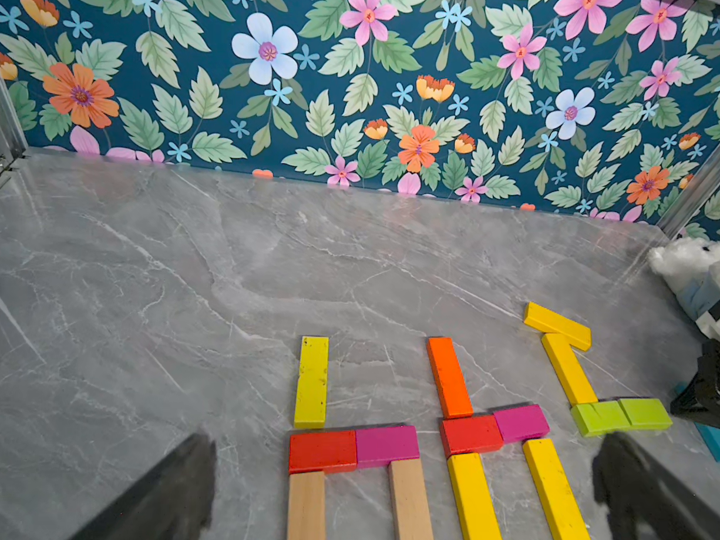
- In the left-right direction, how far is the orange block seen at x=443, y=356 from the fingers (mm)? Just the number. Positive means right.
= 33
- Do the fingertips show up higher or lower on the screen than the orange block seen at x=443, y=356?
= lower
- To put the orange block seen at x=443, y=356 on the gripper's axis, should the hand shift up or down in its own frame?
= down
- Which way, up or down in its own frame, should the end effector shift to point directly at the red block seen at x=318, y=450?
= down
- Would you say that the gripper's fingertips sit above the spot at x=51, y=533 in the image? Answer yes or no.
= yes
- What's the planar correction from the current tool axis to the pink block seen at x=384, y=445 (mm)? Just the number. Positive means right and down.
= [-29, 255]
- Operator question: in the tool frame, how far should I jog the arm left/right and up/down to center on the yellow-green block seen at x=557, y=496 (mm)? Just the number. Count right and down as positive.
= [138, 301]
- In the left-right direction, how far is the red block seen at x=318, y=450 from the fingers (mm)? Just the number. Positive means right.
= -87
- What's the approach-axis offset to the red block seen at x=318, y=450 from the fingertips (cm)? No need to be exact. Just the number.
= 17
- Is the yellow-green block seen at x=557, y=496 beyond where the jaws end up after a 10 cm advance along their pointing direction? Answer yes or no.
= yes
